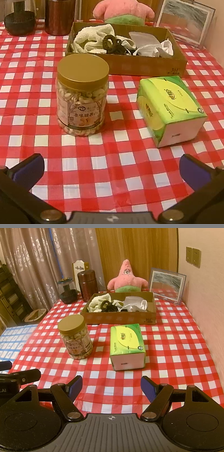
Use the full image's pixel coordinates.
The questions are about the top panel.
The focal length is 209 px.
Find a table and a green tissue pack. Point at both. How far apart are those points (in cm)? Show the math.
Table: pixel (5, 101), depth ≈ 45.5 cm
Green tissue pack: pixel (169, 109), depth ≈ 37.2 cm
Offset across the image ≈ 36.0 cm
Depth offset = 45.5 - 37.2 = 8.3 cm
Straight-line distance = sqrt(offset across the image^2 + depth offset^2) = sqrt(36.0^2 + 8.3^2) = 36.9 cm
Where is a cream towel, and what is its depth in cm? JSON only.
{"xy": [89, 35], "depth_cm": 56.0}
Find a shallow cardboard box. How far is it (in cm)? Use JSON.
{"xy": [145, 65], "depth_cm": 55.3}
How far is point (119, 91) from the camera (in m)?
0.525
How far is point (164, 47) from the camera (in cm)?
57.7
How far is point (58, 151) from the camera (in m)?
0.383
